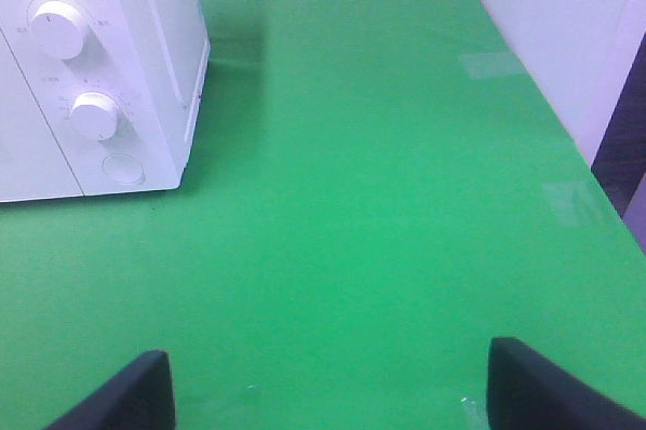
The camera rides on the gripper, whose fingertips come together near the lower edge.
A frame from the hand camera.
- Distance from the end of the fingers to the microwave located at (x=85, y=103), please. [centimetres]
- 40 centimetres
